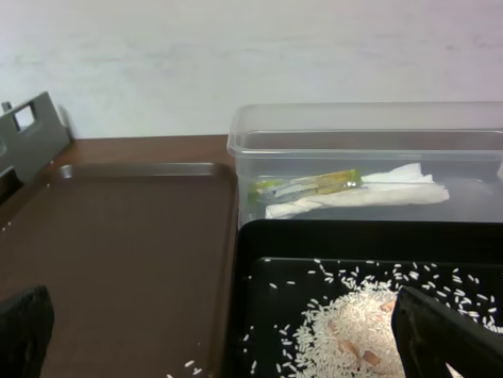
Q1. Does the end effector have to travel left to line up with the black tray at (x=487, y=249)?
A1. no

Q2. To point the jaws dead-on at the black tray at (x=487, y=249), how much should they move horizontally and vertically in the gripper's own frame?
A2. right 242 mm, down 106 mm

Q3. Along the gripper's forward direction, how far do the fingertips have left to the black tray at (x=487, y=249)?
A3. 188 mm

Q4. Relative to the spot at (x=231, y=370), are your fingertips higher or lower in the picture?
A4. higher

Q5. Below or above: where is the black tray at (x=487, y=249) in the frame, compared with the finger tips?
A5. above

